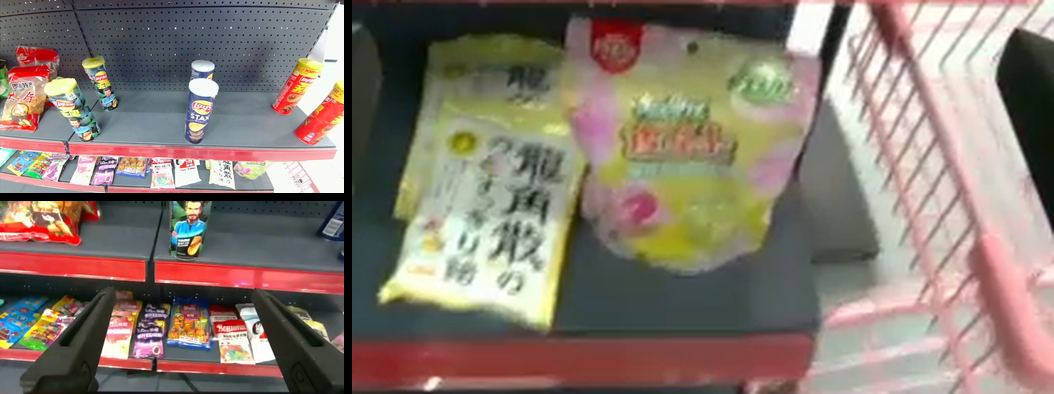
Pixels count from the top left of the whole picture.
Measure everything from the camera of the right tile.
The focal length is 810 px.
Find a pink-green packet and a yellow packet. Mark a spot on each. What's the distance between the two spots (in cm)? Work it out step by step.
Pink-green packet: at (687, 148), depth ~ 56.0 cm
Yellow packet: at (498, 198), depth ~ 64.6 cm
Gap across the image ~ 15.1 cm
Depth gap = 64.6 - 56.0 = 8.6 cm
Straight-line distance = sqrt(gap across the image**2 + depth gap**2) = sqrt(15.1**2 + 8.6**2) = 17.4 cm
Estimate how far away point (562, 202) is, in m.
0.649
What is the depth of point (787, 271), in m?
0.642
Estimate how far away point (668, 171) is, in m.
0.575
